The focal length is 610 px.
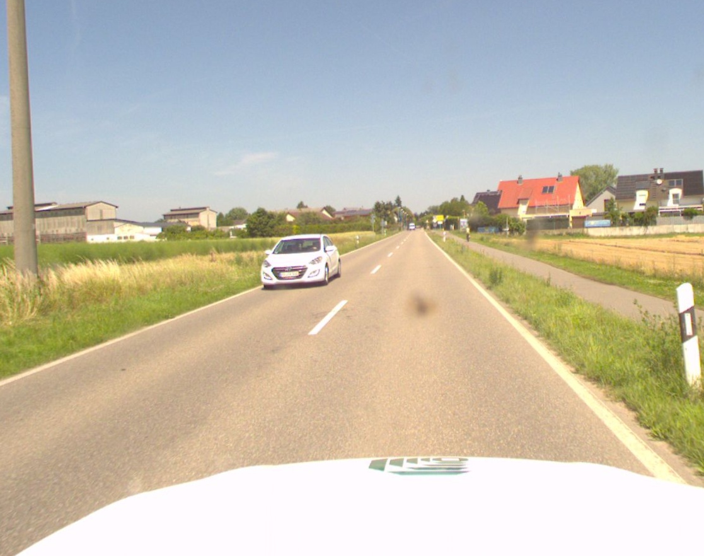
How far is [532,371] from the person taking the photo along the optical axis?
6.29 metres

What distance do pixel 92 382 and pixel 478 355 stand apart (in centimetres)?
425

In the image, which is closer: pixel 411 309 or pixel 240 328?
pixel 240 328

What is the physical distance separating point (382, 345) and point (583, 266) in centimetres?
1935

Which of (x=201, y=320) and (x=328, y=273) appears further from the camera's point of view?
(x=328, y=273)

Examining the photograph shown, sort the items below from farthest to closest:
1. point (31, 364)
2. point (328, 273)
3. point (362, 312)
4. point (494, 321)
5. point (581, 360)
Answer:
1. point (328, 273)
2. point (362, 312)
3. point (494, 321)
4. point (31, 364)
5. point (581, 360)

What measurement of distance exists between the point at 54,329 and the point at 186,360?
415 cm

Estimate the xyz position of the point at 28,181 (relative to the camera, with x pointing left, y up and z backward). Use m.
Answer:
(6.28, 1.92, -12.59)

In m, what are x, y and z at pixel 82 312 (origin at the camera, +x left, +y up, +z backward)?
(5.20, -0.63, -12.64)

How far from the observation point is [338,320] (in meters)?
10.4

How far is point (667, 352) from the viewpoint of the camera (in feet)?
18.2

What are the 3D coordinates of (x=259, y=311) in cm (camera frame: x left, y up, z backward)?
(172, -61, -1218)

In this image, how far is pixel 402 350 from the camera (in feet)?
25.2

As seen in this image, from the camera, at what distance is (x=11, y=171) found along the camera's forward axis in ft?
40.9

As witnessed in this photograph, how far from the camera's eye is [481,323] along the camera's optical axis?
9.43m

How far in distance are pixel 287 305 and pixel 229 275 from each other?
6037mm

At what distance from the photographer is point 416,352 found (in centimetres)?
750

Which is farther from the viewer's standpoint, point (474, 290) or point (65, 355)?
point (474, 290)

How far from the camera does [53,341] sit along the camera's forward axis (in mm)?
9116

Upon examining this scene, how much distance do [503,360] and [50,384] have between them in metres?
4.94

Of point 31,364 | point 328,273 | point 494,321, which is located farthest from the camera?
point 328,273

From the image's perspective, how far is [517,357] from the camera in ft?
22.9

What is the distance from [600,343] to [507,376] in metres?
1.37
